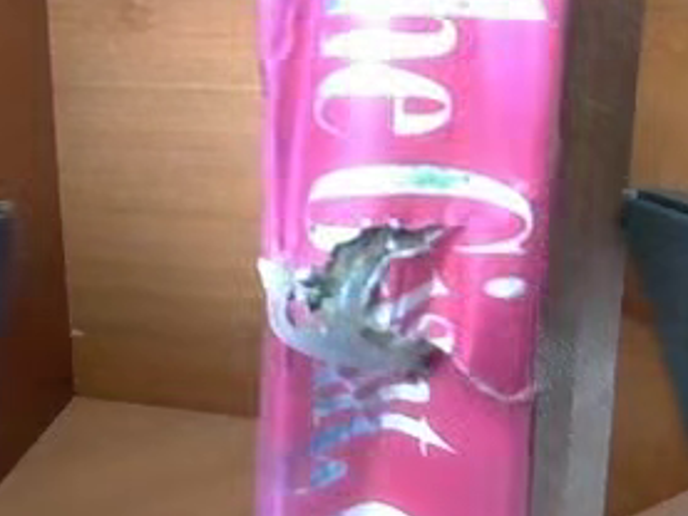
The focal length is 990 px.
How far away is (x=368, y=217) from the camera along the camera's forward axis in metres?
0.08

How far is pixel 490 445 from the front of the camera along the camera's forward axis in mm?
88

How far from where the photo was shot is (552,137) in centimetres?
8.5

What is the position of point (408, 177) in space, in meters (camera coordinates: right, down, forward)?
(0.005, -0.007, 0.083)

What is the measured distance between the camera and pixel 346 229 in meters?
0.09

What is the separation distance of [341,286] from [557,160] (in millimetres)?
21

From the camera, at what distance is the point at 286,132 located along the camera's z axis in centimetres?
8.7

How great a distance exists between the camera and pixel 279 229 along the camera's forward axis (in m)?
0.09

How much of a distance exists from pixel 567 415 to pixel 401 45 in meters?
0.04

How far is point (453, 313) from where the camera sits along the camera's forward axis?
85 mm

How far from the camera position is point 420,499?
0.09 meters

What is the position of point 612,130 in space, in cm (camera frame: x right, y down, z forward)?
(2.6, -1.3, 9.8)

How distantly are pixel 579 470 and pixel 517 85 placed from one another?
0.04 meters

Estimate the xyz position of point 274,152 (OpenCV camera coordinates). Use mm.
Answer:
(-6, -10, 89)

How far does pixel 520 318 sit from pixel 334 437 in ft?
0.07

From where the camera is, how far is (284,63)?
0.09 meters
